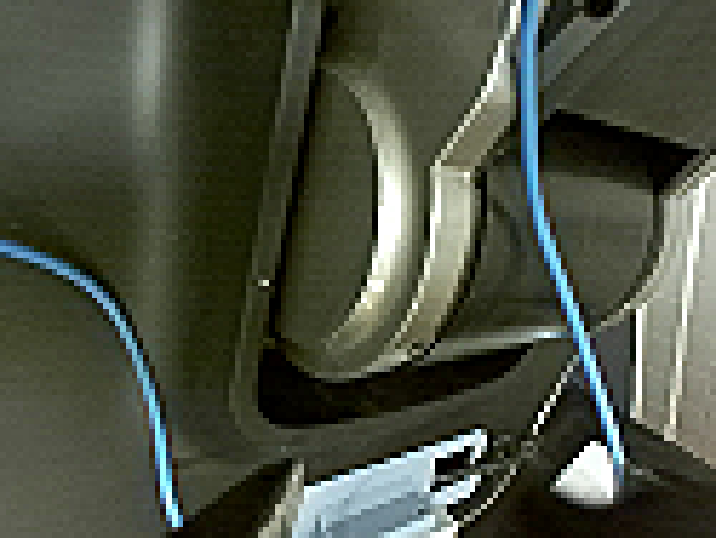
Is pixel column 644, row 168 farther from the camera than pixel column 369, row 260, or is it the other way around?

pixel column 644, row 168

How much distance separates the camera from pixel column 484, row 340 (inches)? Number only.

7.4

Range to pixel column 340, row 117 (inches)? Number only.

6.4

